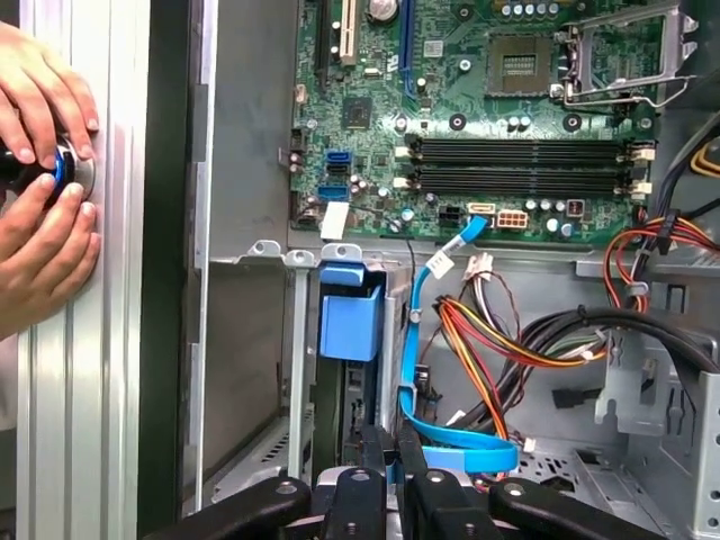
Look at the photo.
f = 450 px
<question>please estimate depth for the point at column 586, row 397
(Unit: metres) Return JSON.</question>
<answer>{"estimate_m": 0.312}</answer>
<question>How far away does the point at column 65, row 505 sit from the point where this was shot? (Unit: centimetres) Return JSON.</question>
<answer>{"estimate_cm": 40.9}</answer>
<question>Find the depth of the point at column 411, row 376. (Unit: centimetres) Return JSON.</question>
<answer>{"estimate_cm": 26.0}</answer>
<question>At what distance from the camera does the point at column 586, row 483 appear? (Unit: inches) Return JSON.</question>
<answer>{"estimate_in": 11.0}</answer>
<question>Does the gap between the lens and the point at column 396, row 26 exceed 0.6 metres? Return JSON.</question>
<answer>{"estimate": false}</answer>
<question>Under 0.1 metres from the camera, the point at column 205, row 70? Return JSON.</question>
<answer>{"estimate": false}</answer>
